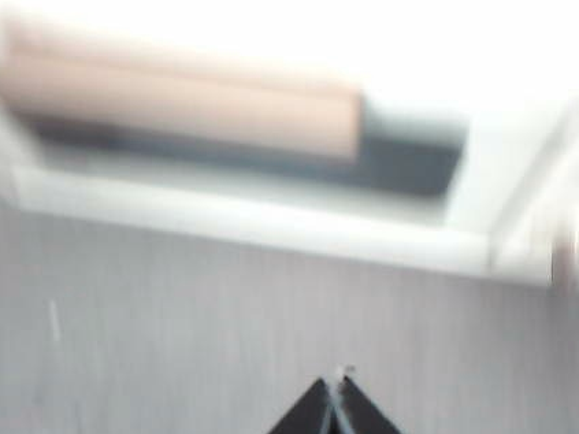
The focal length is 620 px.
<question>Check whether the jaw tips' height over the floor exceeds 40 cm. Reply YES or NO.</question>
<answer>NO</answer>
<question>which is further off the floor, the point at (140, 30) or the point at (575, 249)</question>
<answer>The point at (140, 30) is higher.</answer>
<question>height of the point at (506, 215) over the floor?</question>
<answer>It's 9 cm up.</answer>
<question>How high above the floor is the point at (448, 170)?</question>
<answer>Its height is 12 cm.</answer>
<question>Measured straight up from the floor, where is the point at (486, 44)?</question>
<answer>It's 20 cm up.</answer>
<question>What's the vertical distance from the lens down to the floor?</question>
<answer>The camera is at 38 cm.</answer>
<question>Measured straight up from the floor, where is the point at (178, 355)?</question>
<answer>It's 0 cm up.</answer>
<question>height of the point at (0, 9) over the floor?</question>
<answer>Its height is 19 cm.</answer>
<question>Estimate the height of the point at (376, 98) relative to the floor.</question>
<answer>It's 17 cm up.</answer>
